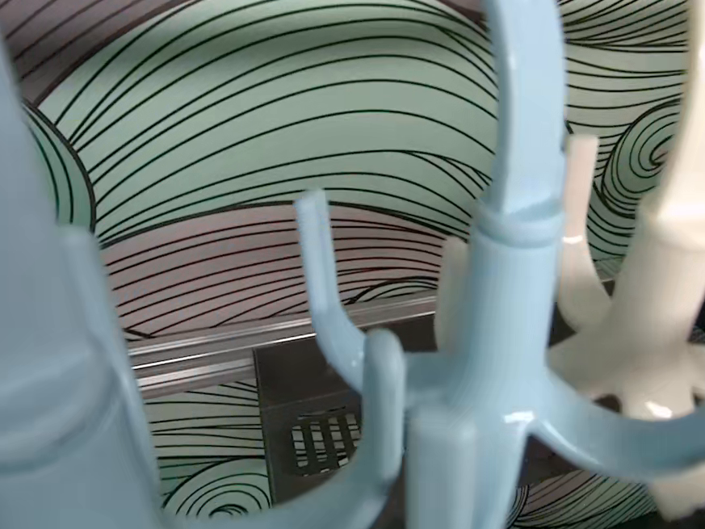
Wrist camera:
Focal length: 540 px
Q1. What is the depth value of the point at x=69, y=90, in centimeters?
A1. 35.4 centimeters

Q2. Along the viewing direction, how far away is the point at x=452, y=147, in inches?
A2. 17.0 inches

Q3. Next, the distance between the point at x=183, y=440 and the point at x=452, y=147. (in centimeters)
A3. 33.1 centimeters

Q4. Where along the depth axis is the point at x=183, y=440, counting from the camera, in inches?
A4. 19.8 inches

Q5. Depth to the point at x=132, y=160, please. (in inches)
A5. 15.1 inches

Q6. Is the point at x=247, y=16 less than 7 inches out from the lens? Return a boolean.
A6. False

